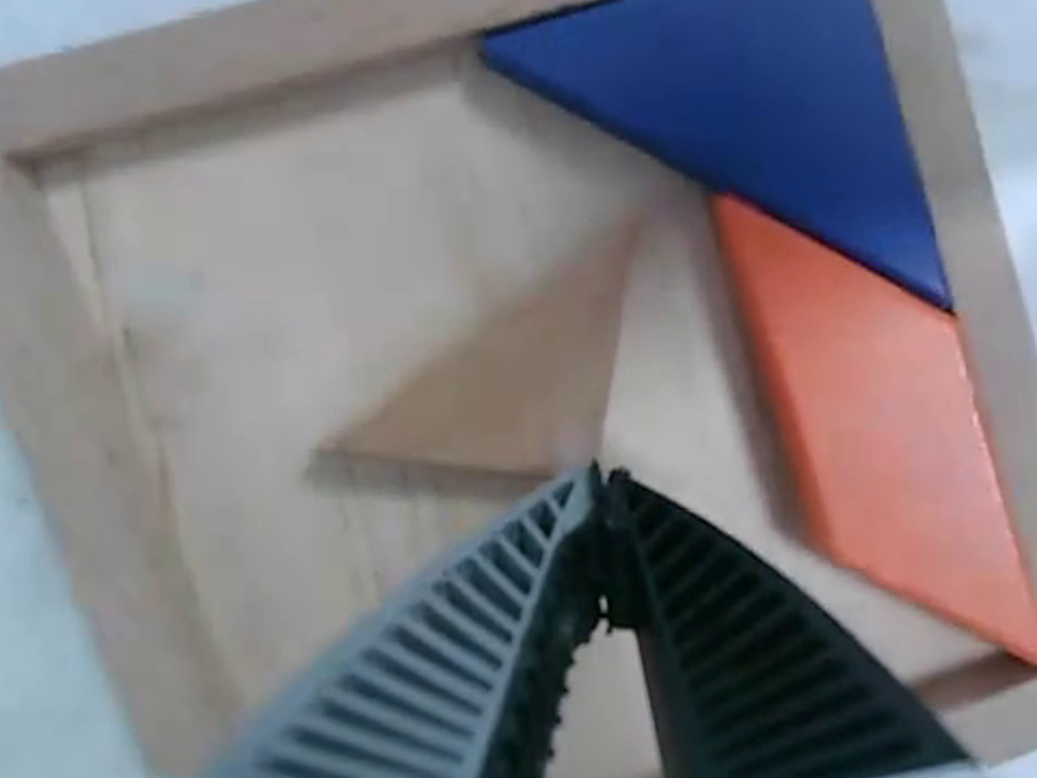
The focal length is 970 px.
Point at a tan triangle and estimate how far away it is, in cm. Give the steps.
Pixel: (513, 400)
Edge pixels: (477, 330), (573, 463)
Size in pixels = √((573 - 477)² + (463 - 330)²) = 164 px
Actual size ≈ 2.1 cm
Distance from the camera = focal length × actual size / size in pixels = 970 × 2.1 / 164 = 12.4 cm
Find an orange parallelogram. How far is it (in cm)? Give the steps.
Pixel: (863, 364)
Edge pixels: (789, 458), (975, 403)
Size in pixels = √((975 - 789)² + (458 - 403)²) = 194 px
Actual size ≈ 2.5 cm
Distance from the camera = focal length × actual size / size in pixels = 970 × 2.5 / 194 = 12.5 cm
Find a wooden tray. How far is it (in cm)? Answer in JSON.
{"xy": [234, 208], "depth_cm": 11.9}
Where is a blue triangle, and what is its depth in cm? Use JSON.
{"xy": [742, 72], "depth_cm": 12.0}
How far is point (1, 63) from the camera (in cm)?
11.7
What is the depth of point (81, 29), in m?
0.118
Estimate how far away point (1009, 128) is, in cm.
13.4
